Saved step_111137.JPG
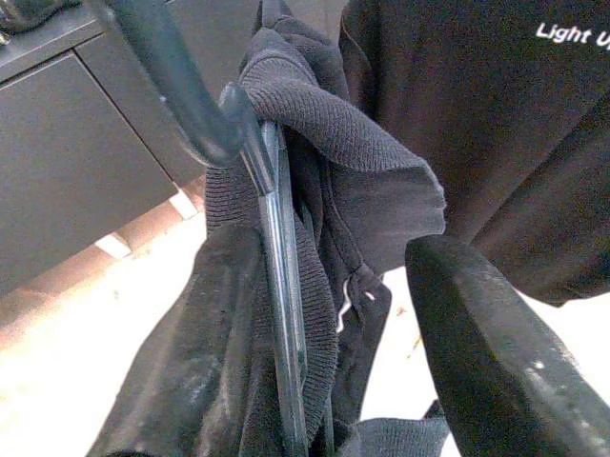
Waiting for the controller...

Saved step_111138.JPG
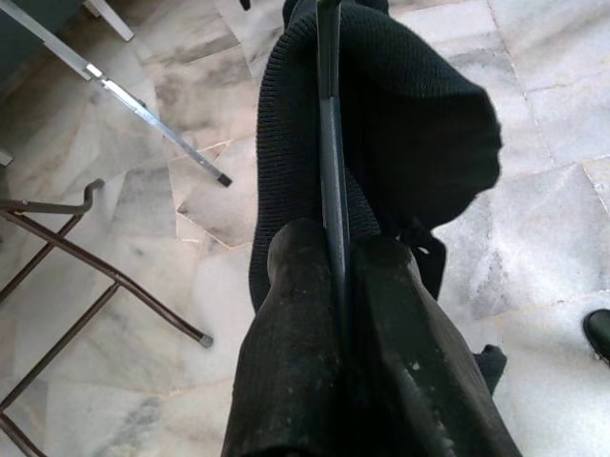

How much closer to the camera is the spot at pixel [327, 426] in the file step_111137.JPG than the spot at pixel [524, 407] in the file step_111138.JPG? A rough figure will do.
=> 0.53m
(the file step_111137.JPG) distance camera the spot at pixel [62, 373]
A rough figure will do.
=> 0.86m
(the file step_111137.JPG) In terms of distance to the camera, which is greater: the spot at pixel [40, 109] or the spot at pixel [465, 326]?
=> the spot at pixel [40, 109]
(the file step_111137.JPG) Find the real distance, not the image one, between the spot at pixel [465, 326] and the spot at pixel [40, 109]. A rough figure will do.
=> 0.62m
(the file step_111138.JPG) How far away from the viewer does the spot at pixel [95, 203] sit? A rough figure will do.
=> 1.12m
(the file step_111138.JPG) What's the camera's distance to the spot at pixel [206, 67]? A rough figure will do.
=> 1.18m
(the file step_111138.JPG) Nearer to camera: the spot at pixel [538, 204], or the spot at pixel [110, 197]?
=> the spot at pixel [538, 204]
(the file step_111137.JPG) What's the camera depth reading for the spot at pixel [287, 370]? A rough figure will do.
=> 0.10m
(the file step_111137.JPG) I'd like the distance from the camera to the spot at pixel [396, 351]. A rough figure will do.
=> 0.80m
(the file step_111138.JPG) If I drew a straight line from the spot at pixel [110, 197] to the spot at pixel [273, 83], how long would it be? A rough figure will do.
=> 1.16m
